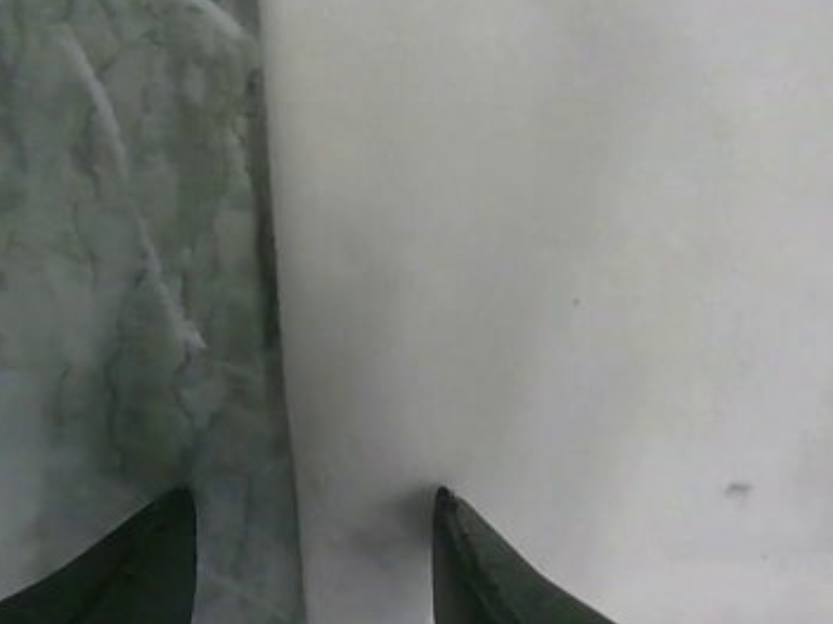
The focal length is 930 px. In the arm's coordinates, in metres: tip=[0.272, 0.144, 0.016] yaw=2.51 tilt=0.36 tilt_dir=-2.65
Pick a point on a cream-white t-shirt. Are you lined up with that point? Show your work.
Cream-white t-shirt: at (704, 192)
Spot straight below the gripper: (305, 495)
Error right in the picture: about 0.060 m
Error up in the picture: about 0.049 m
Picture right, in the arm's axes = (cos(yaw), sin(yaw)) = (cos(2.51), sin(2.51)) = (-0.807, 0.590)
Picture up, in the arm's axes = (-sin(yaw), cos(yaw)) = (-0.590, -0.807)
Move = error right * picture right + error up * picture up = 0.060 * (-0.807, 0.590) + 0.049 * (-0.590, -0.807) = (-0.077, -0.004) m
Target = tip + move = (0.272, 0.144) + (-0.077, -0.004) = (0.195, 0.140) m
Distance to move = sqrt((-0.077)^2 + (-0.004)^2) = 0.077 m
Lined up (within 0.02 m)? 0.077 >= 0.02, so no
